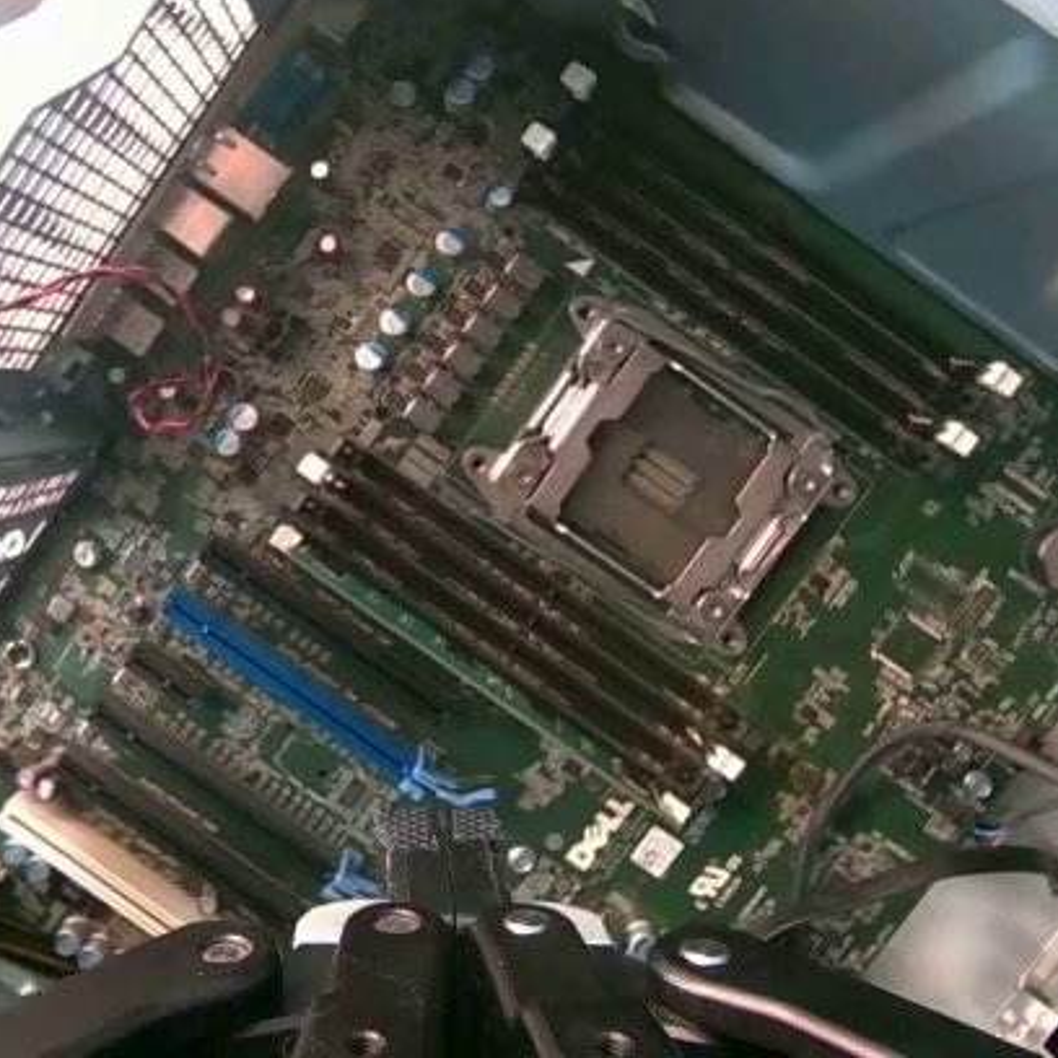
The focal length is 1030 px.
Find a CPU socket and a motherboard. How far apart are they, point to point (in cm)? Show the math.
CPU socket: pixel (667, 473), depth ≈ 31.1 cm
Motherboard: pixel (592, 499), depth ≈ 31.2 cm
Gap in the image plane ≈ 2.4 cm
Depth gap = 31.2 - 31.1 = 0.1 cm
Total distance = √(gap in the image plane² + depth gap²) = √(2.4² + 0.1²) = 2.4 cm
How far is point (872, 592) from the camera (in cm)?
31.2
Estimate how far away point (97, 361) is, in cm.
31.2
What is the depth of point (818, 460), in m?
0.306
